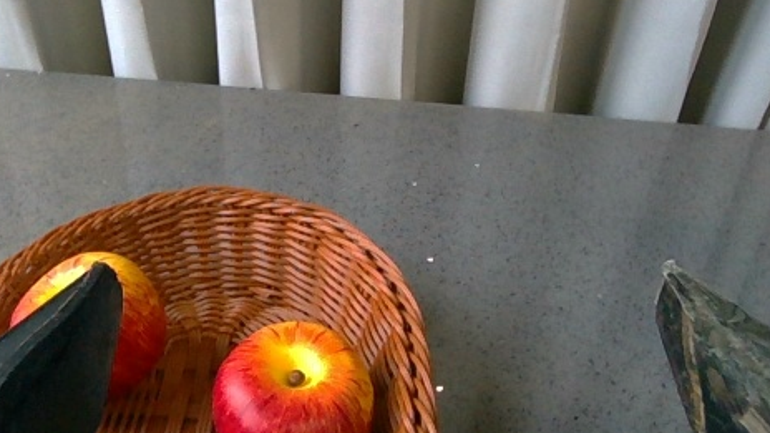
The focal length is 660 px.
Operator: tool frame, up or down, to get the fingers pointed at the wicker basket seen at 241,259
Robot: down
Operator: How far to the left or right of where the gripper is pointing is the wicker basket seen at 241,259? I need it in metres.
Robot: left 0.060 m
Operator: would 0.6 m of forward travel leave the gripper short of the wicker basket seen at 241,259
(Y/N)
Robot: N
